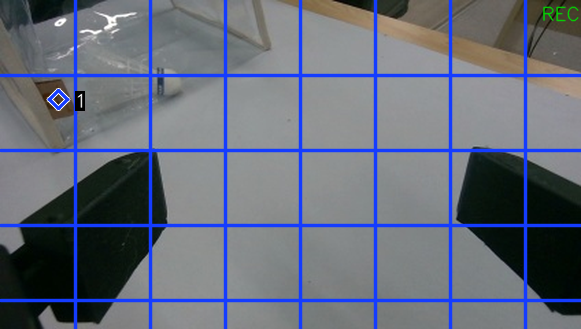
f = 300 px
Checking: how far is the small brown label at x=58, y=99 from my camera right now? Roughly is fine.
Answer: 9 inches from the camera.
